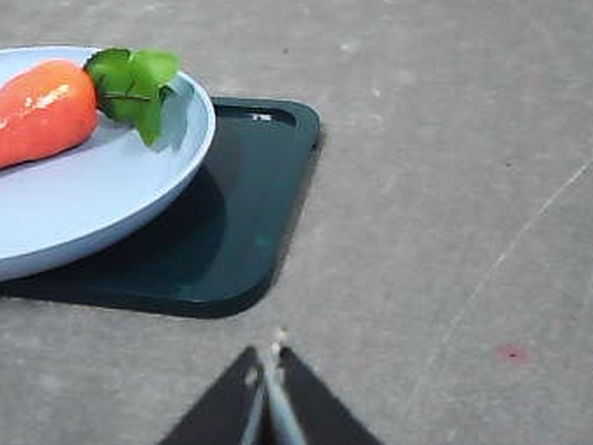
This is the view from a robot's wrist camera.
<question>What's the camera-distance offset of the surface at (567, 48) beyond the surface at (267, 113)?
1) 2.6 inches 2) 8.8 inches 3) 4.8 inches</question>
<answer>1</answer>
<question>Report the depth value at the surface at (491, 168).
1) 15.2 inches 2) 3.3 inches 3) 7.1 inches 4) 1.5 inches</question>
<answer>1</answer>
<question>how much behind the surface at (189, 269) is the surface at (397, 129)
1) 8.0 inches 2) 3.8 inches 3) 35.5 inches 4) 16.9 inches</question>
<answer>2</answer>
<question>Which is farther out, the surface at (244, 103) or the surface at (311, 221)?
1) the surface at (311, 221) 2) the surface at (244, 103)</question>
<answer>2</answer>
<question>Please estimate how far the surface at (491, 168) lies from the surface at (244, 103).
1) 5.3 inches 2) 9.5 inches 3) 30.7 inches 4) 17.1 inches</question>
<answer>1</answer>
